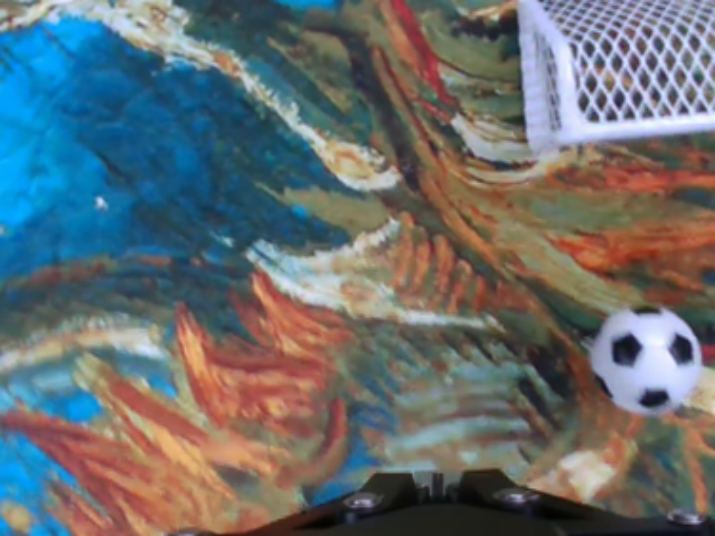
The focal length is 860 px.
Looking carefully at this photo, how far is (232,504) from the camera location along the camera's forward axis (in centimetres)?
30.0

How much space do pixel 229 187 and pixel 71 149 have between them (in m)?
0.053

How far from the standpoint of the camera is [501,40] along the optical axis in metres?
0.288

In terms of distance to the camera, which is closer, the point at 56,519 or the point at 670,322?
the point at 670,322

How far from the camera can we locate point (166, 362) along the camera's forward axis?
30.0 centimetres

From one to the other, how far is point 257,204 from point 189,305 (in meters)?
0.041

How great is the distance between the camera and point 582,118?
9.10 inches

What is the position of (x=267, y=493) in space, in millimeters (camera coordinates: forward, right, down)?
(299, -31, 77)

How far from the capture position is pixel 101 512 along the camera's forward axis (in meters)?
0.303

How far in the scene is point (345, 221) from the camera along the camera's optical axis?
294mm

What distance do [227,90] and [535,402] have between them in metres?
0.149

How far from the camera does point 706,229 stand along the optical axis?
286 mm

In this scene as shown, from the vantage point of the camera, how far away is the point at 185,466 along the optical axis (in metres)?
0.301

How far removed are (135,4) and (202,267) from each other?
90mm

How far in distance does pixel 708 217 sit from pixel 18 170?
0.767 ft

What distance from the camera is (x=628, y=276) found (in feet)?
0.947

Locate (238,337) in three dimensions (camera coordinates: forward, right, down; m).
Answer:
(0.298, -0.040, 0.024)

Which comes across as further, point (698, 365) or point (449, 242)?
point (449, 242)

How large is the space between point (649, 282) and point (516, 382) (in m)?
0.058

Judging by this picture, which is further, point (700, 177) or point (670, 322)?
point (700, 177)

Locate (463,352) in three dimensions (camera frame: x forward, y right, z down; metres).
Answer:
(0.294, 0.036, 0.029)
